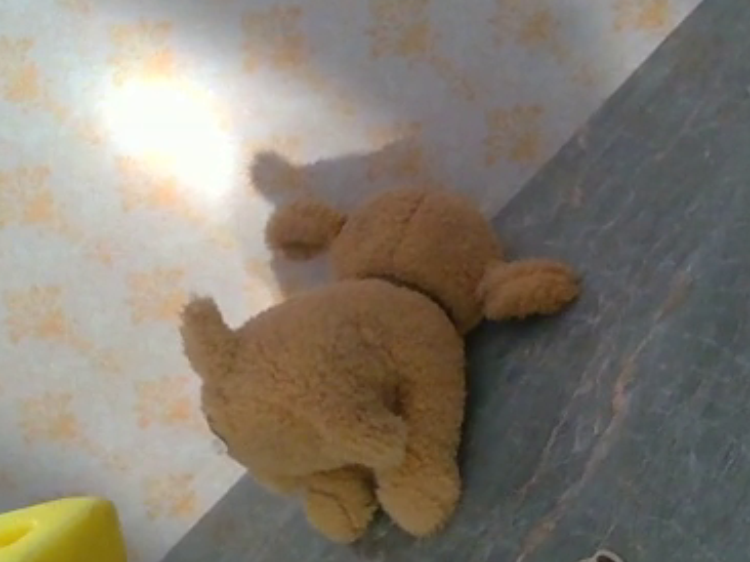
In the camera image, which side of the brown teddy bear at [337, 392], left or right, is the one nearer the gripper?
Right.
Would an arrow drawn from the gripper pointing away from the brown teddy bear at [337, 392] aim to the left or right?
Right.
